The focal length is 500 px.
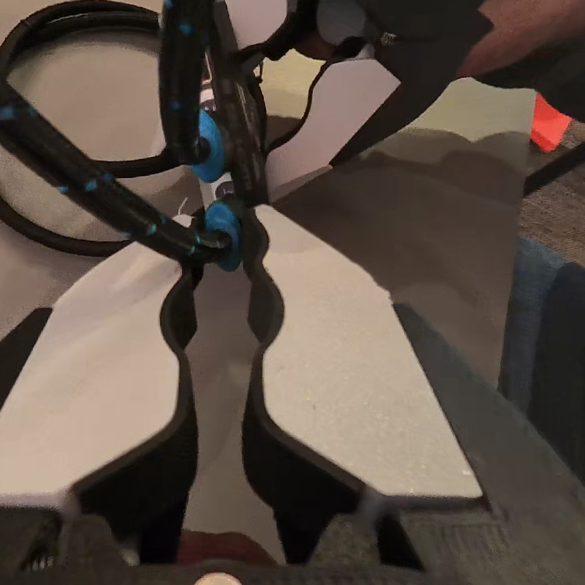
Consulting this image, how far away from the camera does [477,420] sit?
0.078 meters

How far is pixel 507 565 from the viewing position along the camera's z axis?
6.2cm

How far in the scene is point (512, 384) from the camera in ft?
1.115

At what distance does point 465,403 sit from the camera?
0.264 feet

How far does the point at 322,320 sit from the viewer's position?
0.092 metres

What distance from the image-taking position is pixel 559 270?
410 millimetres

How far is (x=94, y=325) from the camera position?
8.5 centimetres

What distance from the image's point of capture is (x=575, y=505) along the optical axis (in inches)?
2.73

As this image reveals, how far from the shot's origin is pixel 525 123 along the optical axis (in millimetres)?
375
